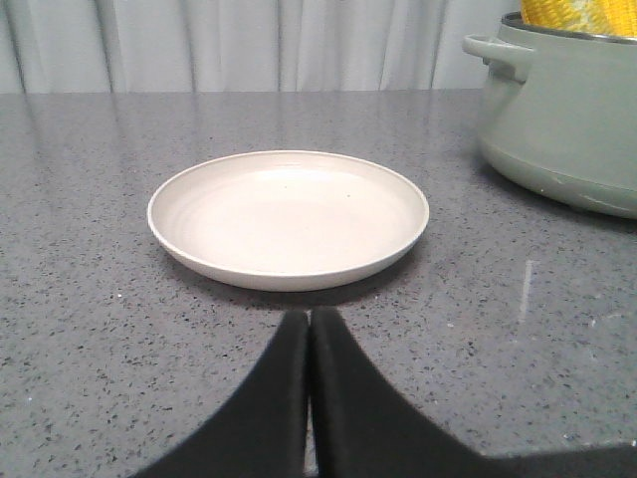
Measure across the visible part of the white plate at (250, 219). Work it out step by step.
True span ≈ 18.0 cm
Edges: (147, 215), (424, 226)
Span in pixels = √((424 − 147)² + (226 − 215)²) = 277 px
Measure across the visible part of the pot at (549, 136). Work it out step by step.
True span ≈ 12.4 cm
Edges: (549, 29), (549, 196)
Span in pixels = 196 − 29 = 167 px
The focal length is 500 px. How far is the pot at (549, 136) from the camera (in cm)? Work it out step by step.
Distance = focal length × true span ÷ span in pixels = 500 × 12.4 ÷ 167 = 37.1 cm
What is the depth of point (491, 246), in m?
0.35
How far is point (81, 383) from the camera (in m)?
0.23
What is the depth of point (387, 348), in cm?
25.8
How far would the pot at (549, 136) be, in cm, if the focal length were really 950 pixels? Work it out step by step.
Distance = focal length × true span ÷ span in pixels = 950 × 12.4 ÷ 167 = 70.5 cm
